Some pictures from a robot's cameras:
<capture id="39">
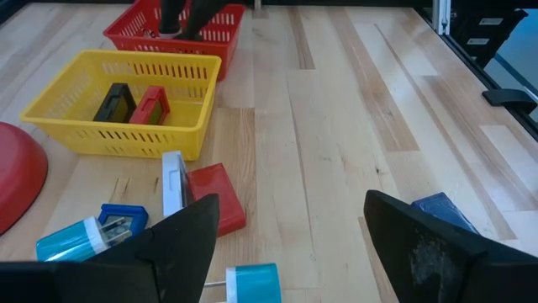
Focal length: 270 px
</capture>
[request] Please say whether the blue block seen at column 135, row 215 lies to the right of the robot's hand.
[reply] No
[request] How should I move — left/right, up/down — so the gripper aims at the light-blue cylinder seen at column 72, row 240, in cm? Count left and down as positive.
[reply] +13.8, +5.6
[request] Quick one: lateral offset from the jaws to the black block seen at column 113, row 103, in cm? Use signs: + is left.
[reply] +16.8
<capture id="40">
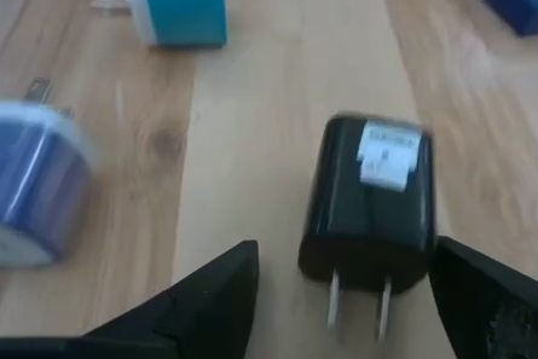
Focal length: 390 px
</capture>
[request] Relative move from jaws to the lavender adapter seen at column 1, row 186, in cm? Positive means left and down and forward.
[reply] +8.4, -2.3, -1.1
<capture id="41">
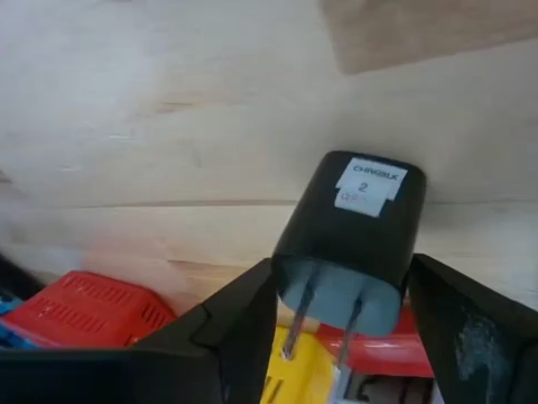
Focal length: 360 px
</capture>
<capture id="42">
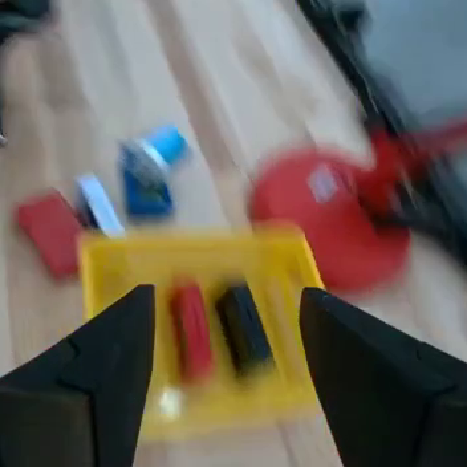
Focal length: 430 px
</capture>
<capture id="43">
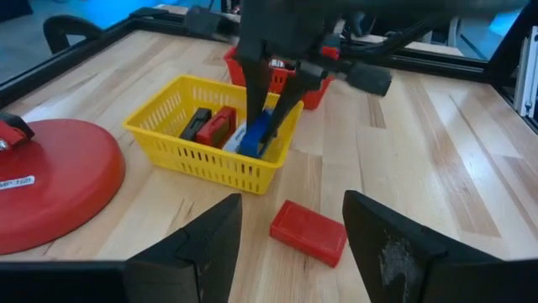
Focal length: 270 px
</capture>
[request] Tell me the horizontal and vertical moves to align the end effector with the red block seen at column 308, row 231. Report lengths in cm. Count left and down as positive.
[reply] -2.2, +8.5
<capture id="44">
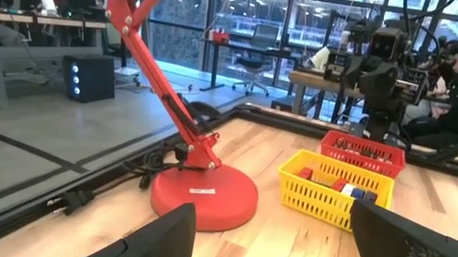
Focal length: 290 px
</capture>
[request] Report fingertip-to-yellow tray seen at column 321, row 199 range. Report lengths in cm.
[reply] 28.9
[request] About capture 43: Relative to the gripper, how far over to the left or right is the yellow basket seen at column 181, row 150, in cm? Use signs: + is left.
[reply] +9.1
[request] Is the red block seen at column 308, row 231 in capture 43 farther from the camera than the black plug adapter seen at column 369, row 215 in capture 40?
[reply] Yes
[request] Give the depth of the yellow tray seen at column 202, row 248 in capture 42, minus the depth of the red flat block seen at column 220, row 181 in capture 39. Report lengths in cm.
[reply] 4.5
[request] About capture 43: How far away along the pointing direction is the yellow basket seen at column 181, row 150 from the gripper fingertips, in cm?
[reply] 13.5
